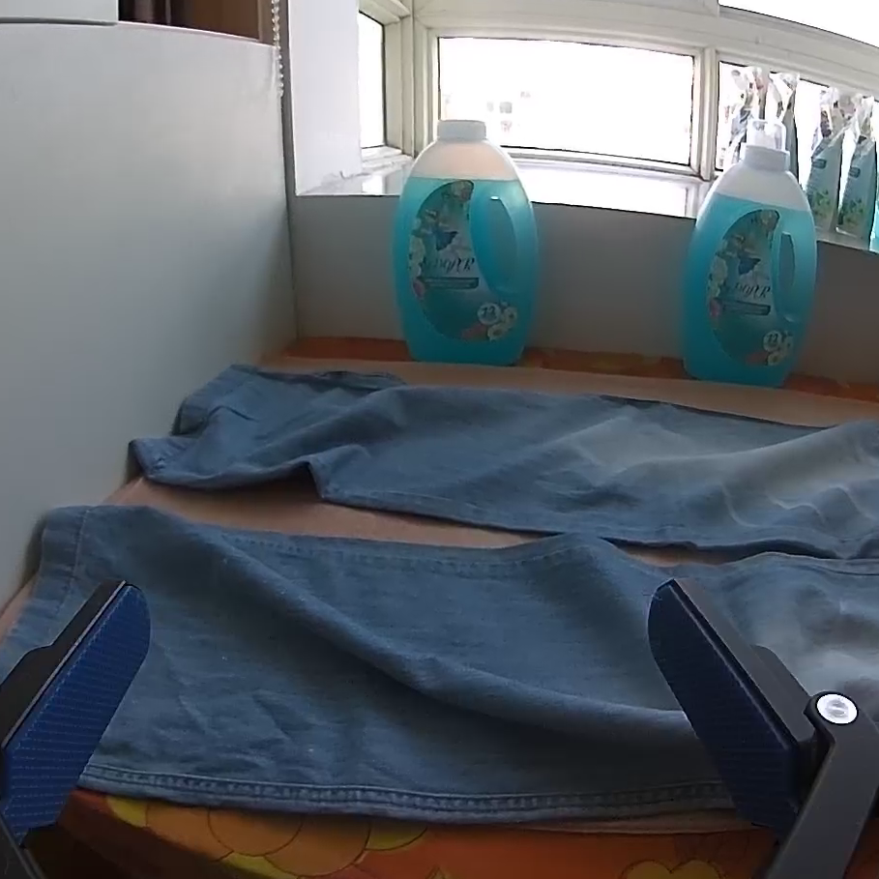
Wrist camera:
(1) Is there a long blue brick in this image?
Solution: No.
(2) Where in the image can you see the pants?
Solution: (516, 614)
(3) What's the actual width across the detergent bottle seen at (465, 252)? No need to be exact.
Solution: 16 centimetres.
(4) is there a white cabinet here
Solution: Yes.
